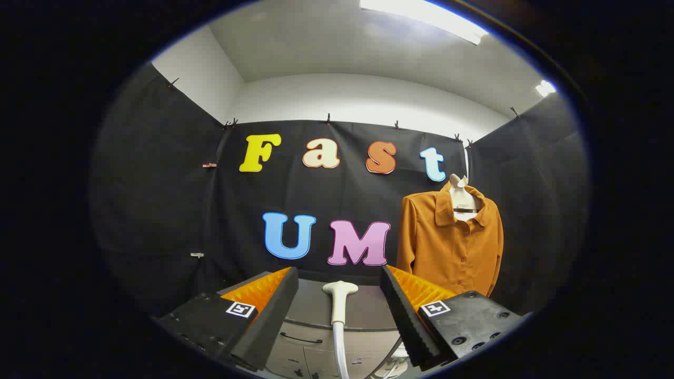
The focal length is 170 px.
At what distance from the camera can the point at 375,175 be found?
3.460ft

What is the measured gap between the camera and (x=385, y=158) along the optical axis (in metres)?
1.085

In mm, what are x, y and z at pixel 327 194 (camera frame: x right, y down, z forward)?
(-80, -13, 1019)

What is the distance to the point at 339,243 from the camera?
0.951m

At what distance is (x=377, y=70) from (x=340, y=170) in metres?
1.540

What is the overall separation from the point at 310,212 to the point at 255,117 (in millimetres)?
1146

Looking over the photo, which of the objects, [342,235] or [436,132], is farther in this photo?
[436,132]

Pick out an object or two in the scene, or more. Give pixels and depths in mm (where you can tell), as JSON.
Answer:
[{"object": "grey bench", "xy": [363, 310], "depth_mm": 389}, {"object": "pale hanger", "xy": [461, 199]}]

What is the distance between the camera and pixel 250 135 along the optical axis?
1.081 m

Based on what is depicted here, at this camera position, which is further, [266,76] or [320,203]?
[266,76]

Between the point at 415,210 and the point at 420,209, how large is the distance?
1.9 centimetres

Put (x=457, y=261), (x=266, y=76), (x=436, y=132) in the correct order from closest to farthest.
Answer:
(x=457, y=261)
(x=436, y=132)
(x=266, y=76)

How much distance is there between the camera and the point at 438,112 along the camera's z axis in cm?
132.5

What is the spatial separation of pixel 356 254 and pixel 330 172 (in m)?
0.583

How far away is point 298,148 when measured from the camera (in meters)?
1.080

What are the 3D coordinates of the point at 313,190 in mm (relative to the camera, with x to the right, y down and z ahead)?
(-166, -42, 1022)

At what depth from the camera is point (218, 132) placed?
1.039 metres

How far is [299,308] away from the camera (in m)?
0.382
